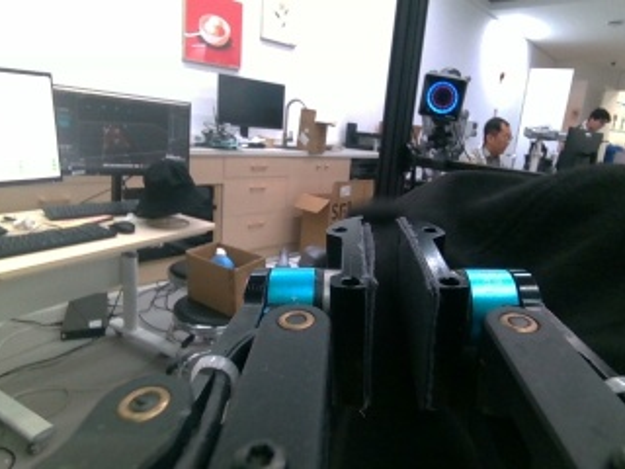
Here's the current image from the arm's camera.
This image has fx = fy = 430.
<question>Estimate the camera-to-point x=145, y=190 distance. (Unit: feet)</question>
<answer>About 5.3 ft.</answer>
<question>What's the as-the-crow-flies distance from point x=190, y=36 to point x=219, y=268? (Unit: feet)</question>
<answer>About 7.9 ft.</answer>
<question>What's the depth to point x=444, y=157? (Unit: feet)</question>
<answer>About 4.4 ft.</answer>
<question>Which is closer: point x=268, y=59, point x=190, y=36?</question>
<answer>Point x=190, y=36.</answer>
